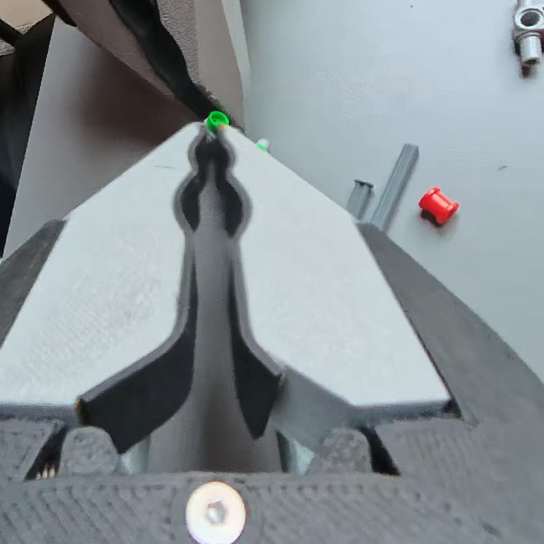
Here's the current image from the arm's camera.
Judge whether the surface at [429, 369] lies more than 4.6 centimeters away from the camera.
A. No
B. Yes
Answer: B
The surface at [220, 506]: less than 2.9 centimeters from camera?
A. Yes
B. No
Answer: B
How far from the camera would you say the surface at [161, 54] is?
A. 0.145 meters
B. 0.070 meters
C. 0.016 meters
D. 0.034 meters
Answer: A
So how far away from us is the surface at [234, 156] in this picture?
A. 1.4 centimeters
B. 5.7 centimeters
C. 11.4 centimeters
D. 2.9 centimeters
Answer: C
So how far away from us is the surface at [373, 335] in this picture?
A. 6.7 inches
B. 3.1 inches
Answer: B
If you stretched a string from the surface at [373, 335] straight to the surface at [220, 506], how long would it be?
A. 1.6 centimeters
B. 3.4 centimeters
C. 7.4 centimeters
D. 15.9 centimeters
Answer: B
